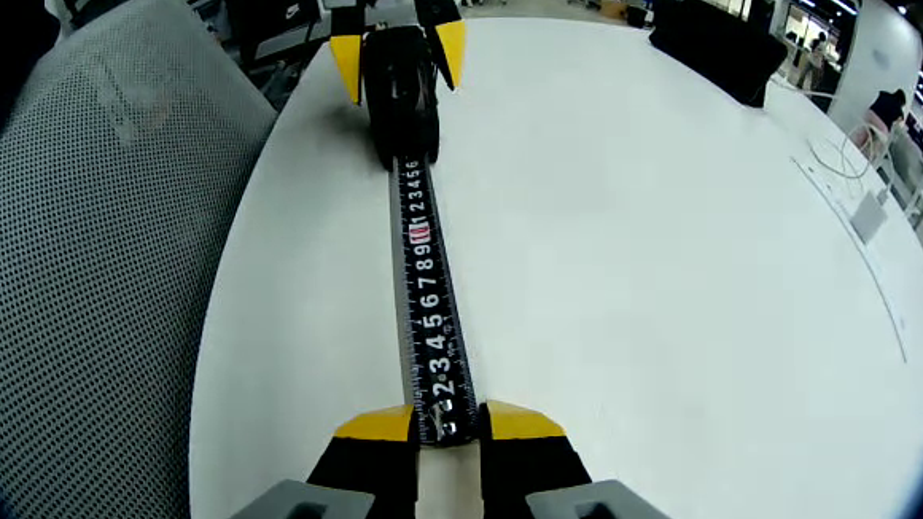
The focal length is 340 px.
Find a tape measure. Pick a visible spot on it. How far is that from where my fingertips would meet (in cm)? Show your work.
Where the fingertips would meet: pixel (449, 402), depth ≈ 12.5 cm
Tape measure: pixel (435, 349), depth ≈ 13.4 cm
Ahead = object depth - fingertip depth = 13.4 - 12.5 = 0.9 cm
Right of the fingertips ≈ -0.6 cm
Down from the fingertips ≈ -2.1 cm
Straight-line distance = √(ahead² + right² + down²) = √(0.9² + (-0.6)² + (-2.1)²) = 2.4 cm
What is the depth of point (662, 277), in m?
0.15
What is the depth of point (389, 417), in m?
0.09
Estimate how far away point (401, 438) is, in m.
0.08
